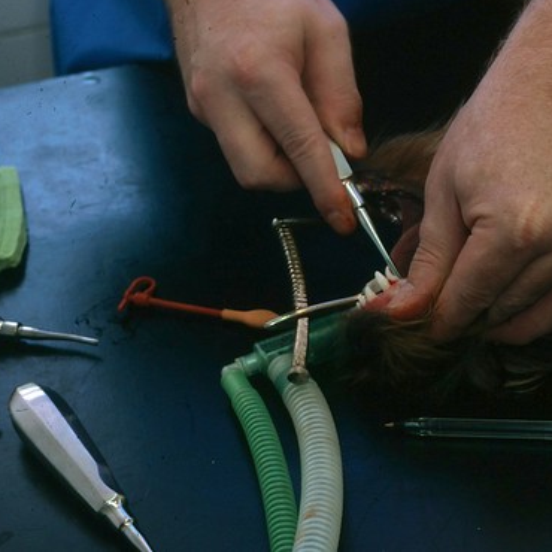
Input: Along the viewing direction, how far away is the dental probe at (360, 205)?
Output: Roughly 0.658 meters.
